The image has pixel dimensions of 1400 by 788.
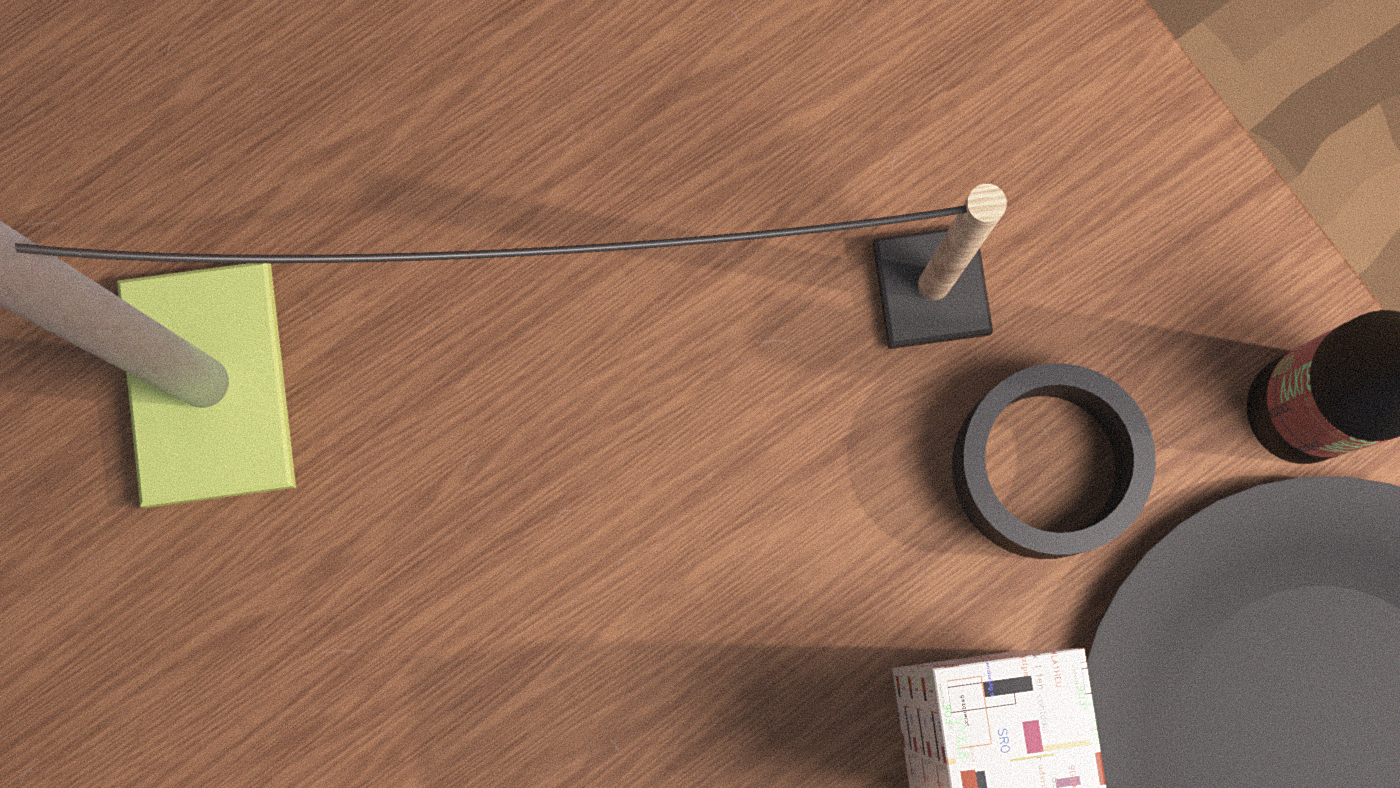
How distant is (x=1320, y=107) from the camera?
6.880 feet

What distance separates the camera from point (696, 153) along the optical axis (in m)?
1.137

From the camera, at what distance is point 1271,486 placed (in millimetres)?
1089

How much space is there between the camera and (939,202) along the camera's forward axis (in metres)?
1.134

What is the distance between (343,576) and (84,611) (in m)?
0.137

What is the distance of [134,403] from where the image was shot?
1103mm

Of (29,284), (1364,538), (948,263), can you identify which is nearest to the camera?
(29,284)

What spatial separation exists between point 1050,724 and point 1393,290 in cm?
129.9

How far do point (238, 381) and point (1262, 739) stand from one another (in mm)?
568

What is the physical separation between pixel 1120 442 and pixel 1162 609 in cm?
8.9

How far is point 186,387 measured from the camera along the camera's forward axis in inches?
40.84

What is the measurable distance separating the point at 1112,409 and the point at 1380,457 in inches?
6.28

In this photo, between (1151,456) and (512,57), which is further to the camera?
(512,57)

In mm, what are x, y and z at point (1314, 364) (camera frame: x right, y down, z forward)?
(294, -14, 1002)

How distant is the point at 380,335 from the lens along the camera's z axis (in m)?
1.123

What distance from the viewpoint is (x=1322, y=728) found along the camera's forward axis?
109.3 centimetres

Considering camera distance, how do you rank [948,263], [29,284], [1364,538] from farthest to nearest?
[1364,538]
[948,263]
[29,284]

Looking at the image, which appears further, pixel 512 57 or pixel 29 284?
pixel 512 57

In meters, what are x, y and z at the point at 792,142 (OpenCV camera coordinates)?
(0.050, -0.136, 1.138)

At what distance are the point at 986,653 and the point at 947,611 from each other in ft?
0.098

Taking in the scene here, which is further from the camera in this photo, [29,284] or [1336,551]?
[1336,551]

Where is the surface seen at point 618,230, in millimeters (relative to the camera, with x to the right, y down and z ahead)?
(-44, -88, 1131)

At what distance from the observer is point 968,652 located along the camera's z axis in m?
1.103
